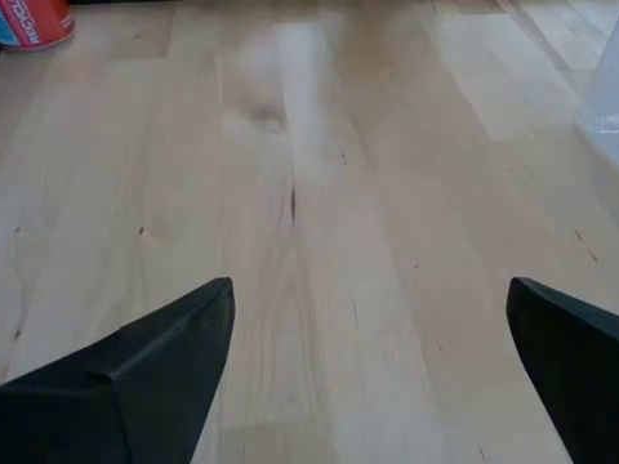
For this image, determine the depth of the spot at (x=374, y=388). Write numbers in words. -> One hundred eighty-seven millimetres
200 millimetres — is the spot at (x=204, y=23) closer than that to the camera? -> No
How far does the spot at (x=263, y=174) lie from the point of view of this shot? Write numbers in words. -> Two hundred seventy-three millimetres
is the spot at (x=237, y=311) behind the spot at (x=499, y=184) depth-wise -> No
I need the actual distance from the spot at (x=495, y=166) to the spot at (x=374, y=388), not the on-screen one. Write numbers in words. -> One hundred seventy-three millimetres
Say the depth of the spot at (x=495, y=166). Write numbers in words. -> Two hundred seventy-four millimetres
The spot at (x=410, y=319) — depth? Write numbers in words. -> Two hundred eight millimetres
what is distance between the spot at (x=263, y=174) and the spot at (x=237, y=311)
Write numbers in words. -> Ninety-eight millimetres
